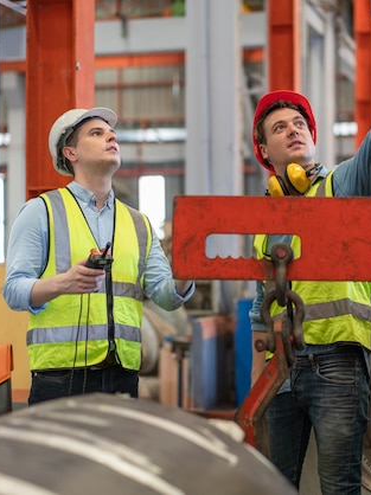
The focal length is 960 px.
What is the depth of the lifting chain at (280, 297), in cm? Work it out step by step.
Edges: (285, 244), (273, 353)
Physical size ≈ 23.1 cm
Apparent size = √((285 − 273)² + (353 − 244)²) = 110 px
Distance from the camera = focal length × physical size ÷ apparent size = 960 × 23.1 ÷ 110 = 201.6 cm
